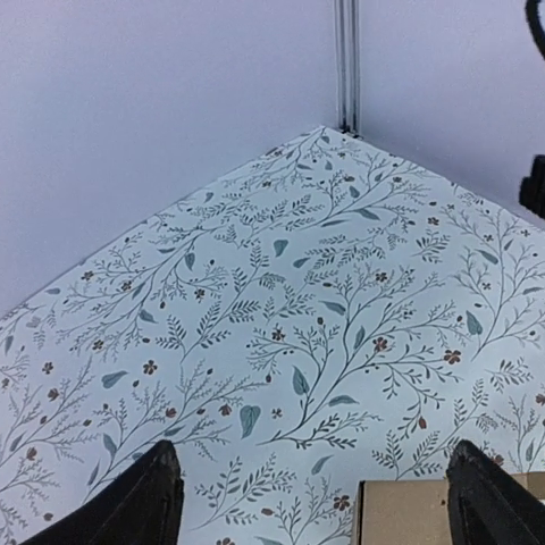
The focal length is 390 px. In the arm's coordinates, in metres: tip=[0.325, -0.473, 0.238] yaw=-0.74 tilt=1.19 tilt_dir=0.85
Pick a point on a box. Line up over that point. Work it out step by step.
Box: at (396, 511)
Where the gripper would land: (325, 532)
Error right in the picture ≈ 0.043 m
Error up in the picture ≈ 0.004 m
Picture right, in the arm's axes = (cos(yaw), sin(yaw)) = (cos(-0.74), sin(-0.74)) = (0.738, -0.674)
Picture up, in the arm's axes = (-sin(yaw), cos(yaw)) = (0.674, 0.738)
Move = error right × picture right + error up × picture up = 0.043 × (0.738, -0.674) + 0.004 × (0.674, 0.738) = (0.034, -0.026) m
New position = tip + move = (0.325, -0.473) + (0.034, -0.026) = (0.359, -0.499) m
Distance to move = √(0.034² + (-0.026)²) = 0.043 m
Lined up to begin with (within 0.02 m)? 0.043 ≥ 0.02, so no
